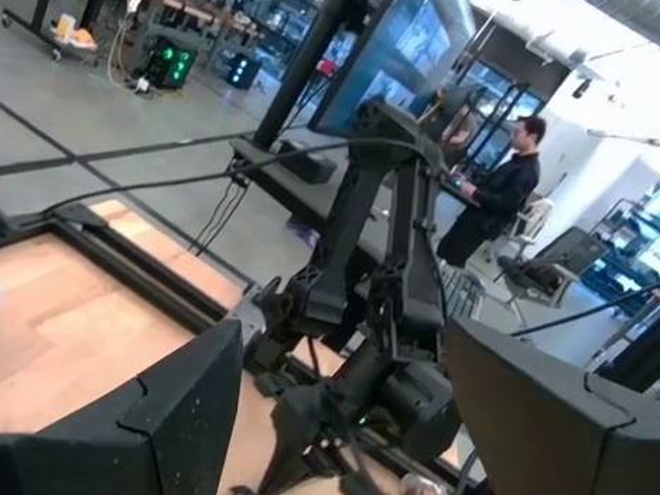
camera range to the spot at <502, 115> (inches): 184.1
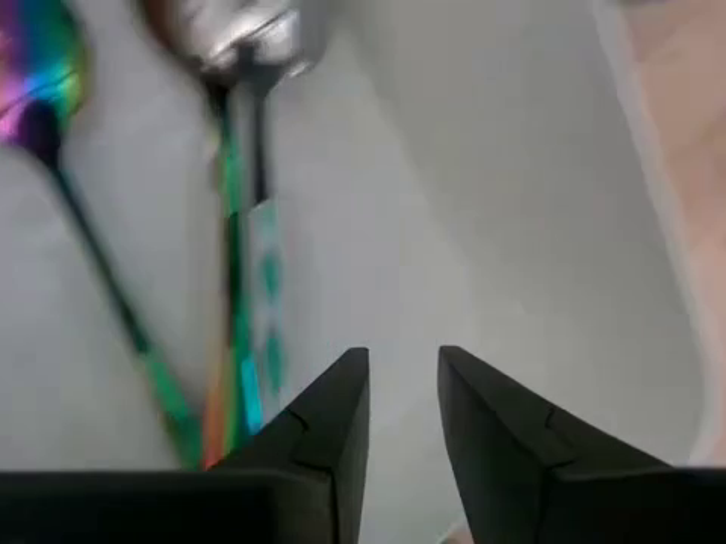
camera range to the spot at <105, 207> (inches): 4.7
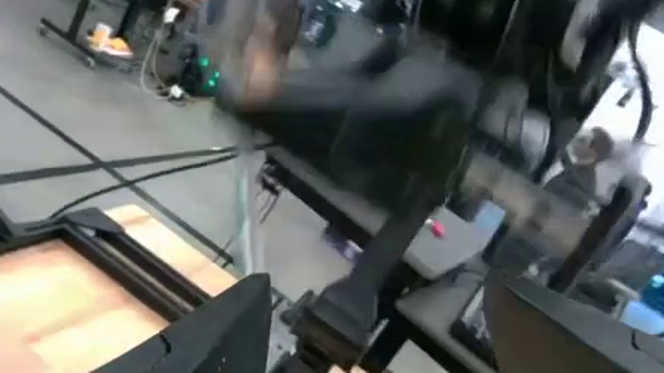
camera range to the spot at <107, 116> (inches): 128.2
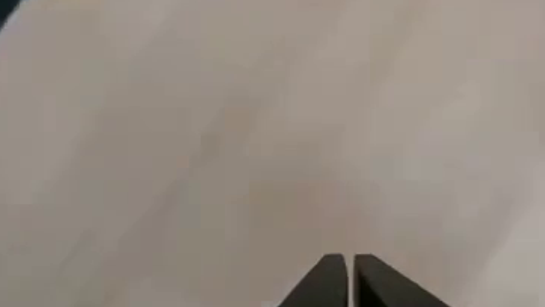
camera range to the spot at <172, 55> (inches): 6.8
